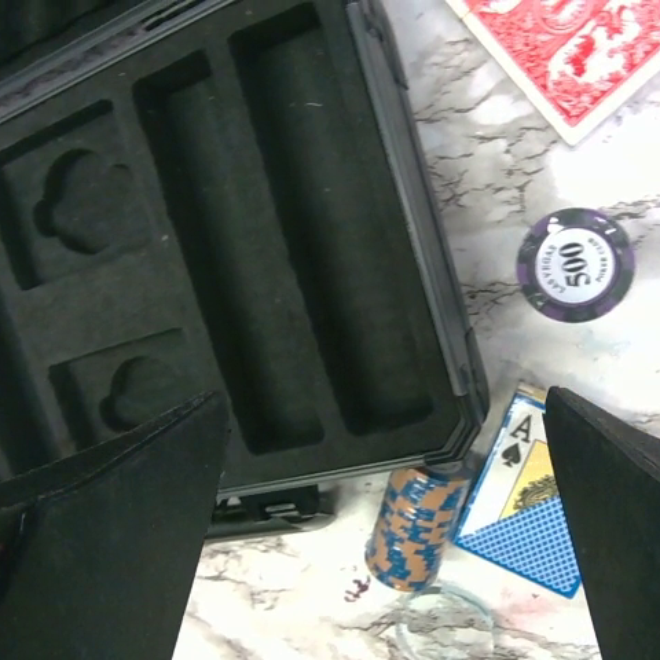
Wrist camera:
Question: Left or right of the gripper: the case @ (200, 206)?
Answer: left

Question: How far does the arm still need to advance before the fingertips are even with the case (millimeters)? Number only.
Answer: 127

